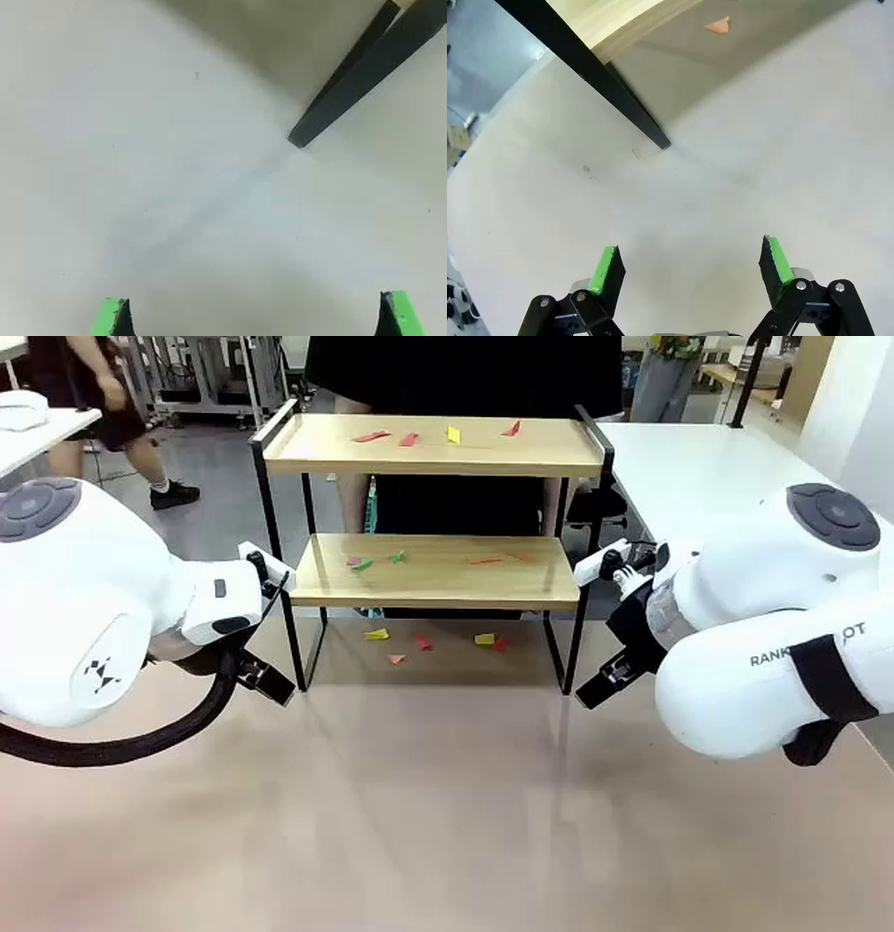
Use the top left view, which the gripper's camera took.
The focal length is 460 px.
(1) Give me the range from the camera to the surface at (x=30, y=276).
Solution: The surface at (x=30, y=276) sits 24.3cm from the camera.
(2) Tell me the distance between the camera and the surface at (x=42, y=276).
Solution: The surface at (x=42, y=276) sits 24.4cm from the camera.
(3) Could you estimate how far the surface at (x=91, y=279) is from the camera?
Solution: The camera sees the surface at (x=91, y=279) at a depth of 24.6cm.
(4) What distance separates the surface at (x=42, y=276) from the surface at (x=442, y=152)?
Solution: The real-world distance between the surface at (x=42, y=276) and the surface at (x=442, y=152) is approximately 25.9cm.
(5) What distance separates the surface at (x=226, y=122) from the camera?
Solution: The distance between the lens and the surface at (x=226, y=122) is 26.8cm.
(6) Judge whether the surface at (x=428, y=141) lies more than 50cm away from the camera.
Solution: no
(7) What's the camera depth reading for the surface at (x=444, y=185)?
Solution: The surface at (x=444, y=185) lies at roughly 27.7cm from the camera.
